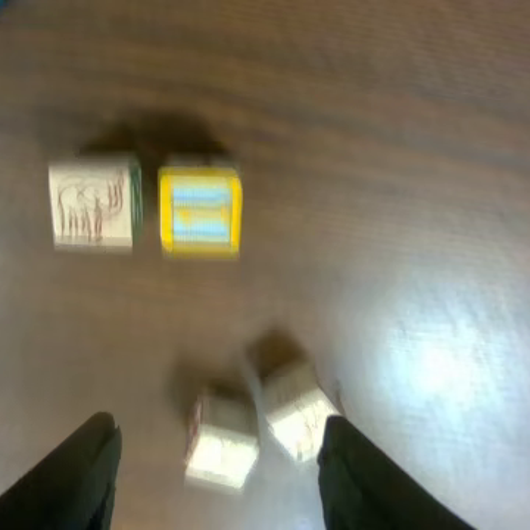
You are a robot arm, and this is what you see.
gripper-frame up/down to the block at pixel (94, 183) ... Up: 2.5 cm
lateral gap from the gripper to the block at pixel (94, 183) ... Left: 4.6 cm
the block at pixel (94, 183) offset from the jaw tips along pointing direction ... 10.1 cm
